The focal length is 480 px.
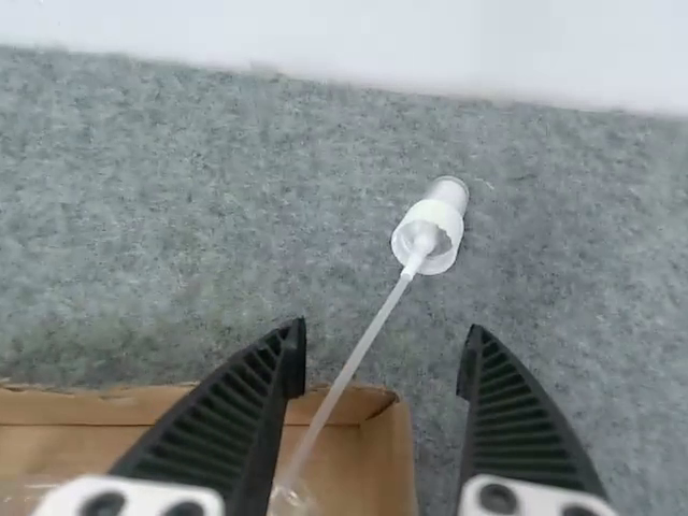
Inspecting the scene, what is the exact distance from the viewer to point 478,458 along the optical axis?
0.283ft

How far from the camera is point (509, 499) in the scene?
7.6cm

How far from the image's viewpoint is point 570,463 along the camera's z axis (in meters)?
0.085

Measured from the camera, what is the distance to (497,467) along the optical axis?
0.084m
